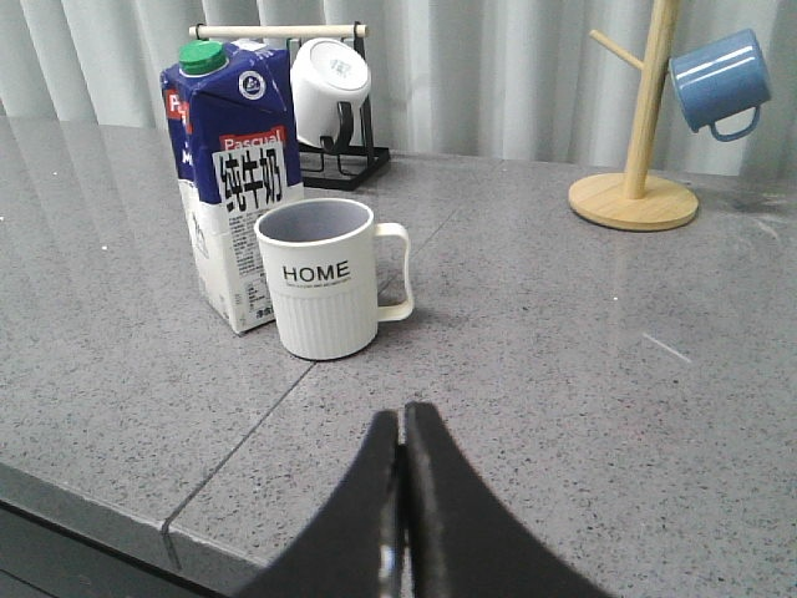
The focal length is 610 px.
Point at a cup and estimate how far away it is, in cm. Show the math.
Pixel: (341, 323)
Opposite edges: (324, 198), (357, 350)
Span in pixels = sqrt((357 - 324)^2 + (350 - 198)^2) = 156 px
Physical span ≈ 11.5 cm
Depth = focal length * physical span / span in pixels = 610 * 11.5 / 156 = 45.0 cm
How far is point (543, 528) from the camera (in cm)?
31.6
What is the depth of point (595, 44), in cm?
73.2
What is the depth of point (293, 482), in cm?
35.1
